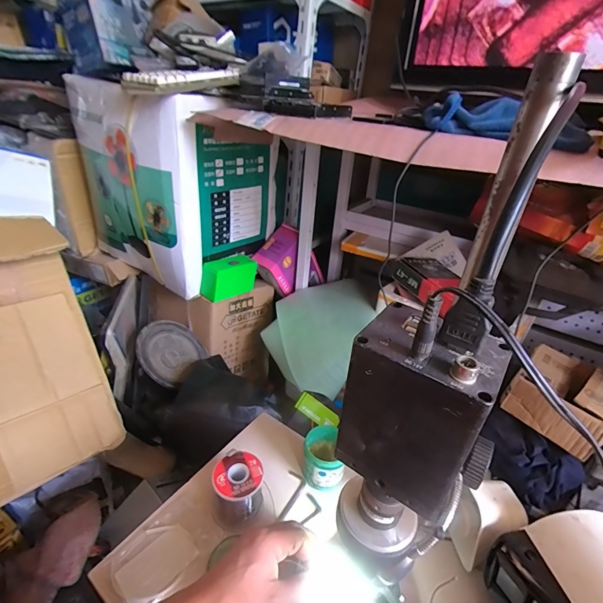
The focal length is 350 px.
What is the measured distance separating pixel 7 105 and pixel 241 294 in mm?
1093

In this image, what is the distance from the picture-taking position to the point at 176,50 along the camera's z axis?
0.73m

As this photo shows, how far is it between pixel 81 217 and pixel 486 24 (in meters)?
1.26

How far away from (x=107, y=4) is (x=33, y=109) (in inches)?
24.81

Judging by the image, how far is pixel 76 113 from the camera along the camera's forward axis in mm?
905

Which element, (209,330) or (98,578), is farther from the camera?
(209,330)

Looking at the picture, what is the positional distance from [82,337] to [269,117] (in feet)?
1.90

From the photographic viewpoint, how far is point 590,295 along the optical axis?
0.78 m

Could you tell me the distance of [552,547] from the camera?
12.93 inches

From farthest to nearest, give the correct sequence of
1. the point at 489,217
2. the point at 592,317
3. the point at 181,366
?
the point at 592,317, the point at 181,366, the point at 489,217

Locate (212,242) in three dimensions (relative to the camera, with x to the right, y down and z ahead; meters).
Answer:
(-0.236, -0.158, 0.922)

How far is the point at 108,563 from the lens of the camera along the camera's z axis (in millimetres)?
399

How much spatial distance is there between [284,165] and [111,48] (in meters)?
0.49

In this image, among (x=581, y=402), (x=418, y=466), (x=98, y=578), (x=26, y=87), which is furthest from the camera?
(x=26, y=87)

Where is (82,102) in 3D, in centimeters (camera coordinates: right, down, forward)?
(-54.0, -49.2, 85.4)

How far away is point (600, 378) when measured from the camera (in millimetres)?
813

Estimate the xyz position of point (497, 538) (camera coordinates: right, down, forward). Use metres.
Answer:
(0.204, 0.247, 0.360)

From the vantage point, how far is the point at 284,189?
1.08 metres

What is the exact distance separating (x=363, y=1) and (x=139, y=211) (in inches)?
36.76

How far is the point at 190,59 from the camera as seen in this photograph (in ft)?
2.43

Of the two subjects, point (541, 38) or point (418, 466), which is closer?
point (418, 466)

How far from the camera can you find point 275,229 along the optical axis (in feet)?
3.60

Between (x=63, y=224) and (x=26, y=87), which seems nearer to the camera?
(x=63, y=224)
